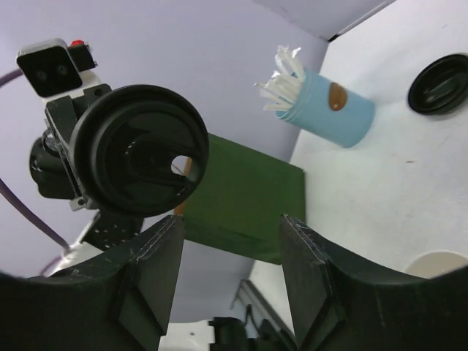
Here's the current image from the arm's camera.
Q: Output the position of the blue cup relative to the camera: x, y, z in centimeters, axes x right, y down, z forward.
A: [16.9, -11.5, 51.1]
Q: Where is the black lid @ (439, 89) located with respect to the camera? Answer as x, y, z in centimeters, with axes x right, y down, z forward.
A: [29.6, -12.1, 40.7]
